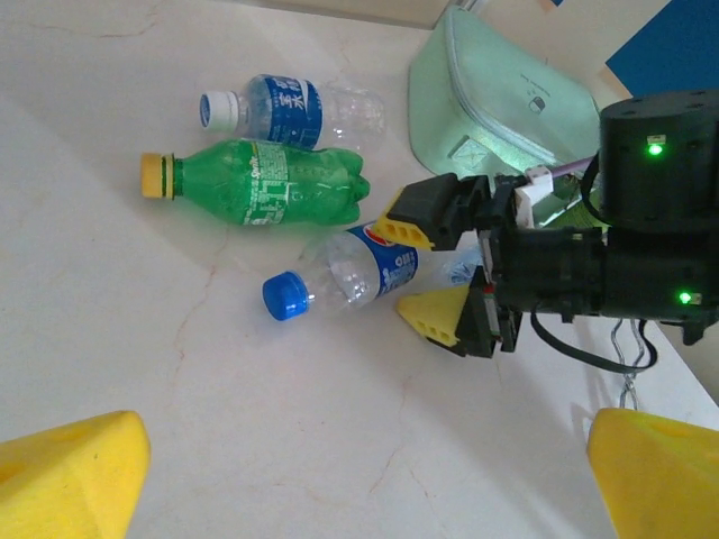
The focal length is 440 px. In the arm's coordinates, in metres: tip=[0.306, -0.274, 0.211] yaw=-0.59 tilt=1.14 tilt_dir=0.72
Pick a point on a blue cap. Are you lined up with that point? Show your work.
Blue cap: pixel (285, 297)
Going straight down, the gripper lands at: (192, 524)
Offset right in the picture: about 0.025 m
Offset up in the picture: about 0.126 m
Picture right, in the arm's axes = (cos(yaw), sin(yaw)) = (cos(-0.59), sin(-0.59)) = (0.831, -0.556)
Picture up, in the arm's axes = (-sin(yaw), cos(yaw)) = (0.556, 0.831)
Move = offset right * picture right + offset up * picture up = 0.025 * (0.831, -0.556) + 0.126 * (0.556, 0.831) = (0.091, 0.091) m
Goal = tip + move = (0.306, -0.274) + (0.091, 0.091) = (0.397, -0.183) m
Length of the move = sqrt(0.091^2 + 0.091^2) = 0.129 m
Lined up (within 0.02 m)? 0.129 >= 0.02, so no
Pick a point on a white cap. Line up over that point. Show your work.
White cap: pixel (223, 110)
Going straight down, the gripper lands at: (192, 524)
Offset right in the picture: about -0.043 m (measured in the arm's xy plane; from this camera angle, the point appears right of the landing spot)
Offset up in the picture: about 0.265 m
Picture right, in the arm's axes = (cos(yaw), sin(yaw)) = (cos(-0.59), sin(-0.59)) = (0.831, -0.556)
Picture up, in the arm's axes = (-sin(yaw), cos(yaw)) = (0.556, 0.831)
Move = offset right * picture right + offset up * picture up = -0.043 * (0.831, -0.556) + 0.265 * (0.556, 0.831) = (0.112, 0.244) m
Goal = tip + move = (0.306, -0.274) + (0.112, 0.244) = (0.418, -0.030) m
Length of the move = sqrt(0.112^2 + 0.244^2) = 0.268 m
Already lined up (within 0.02 m)? 0.268 >= 0.02, so no
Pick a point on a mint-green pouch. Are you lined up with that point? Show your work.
Mint-green pouch: pixel (495, 101)
Going straight down, the gripper lands at: (192, 524)
Offset right in the picture: about 0.210 m
Offset up in the picture: about 0.386 m
Picture right, in the arm's axes = (cos(yaw), sin(yaw)) = (cos(-0.59), sin(-0.59)) = (0.831, -0.556)
Picture up, in the arm's axes = (-sin(yaw), cos(yaw)) = (0.556, 0.831)
Move = offset right * picture right + offset up * picture up = 0.210 * (0.831, -0.556) + 0.386 * (0.556, 0.831) = (0.389, 0.204) m
Goal = tip + move = (0.306, -0.274) + (0.389, 0.204) = (0.695, -0.070) m
Length of the move = sqrt(0.389^2 + 0.204^2) = 0.439 m
Lined up (within 0.02 m)? 0.439 >= 0.02, so no
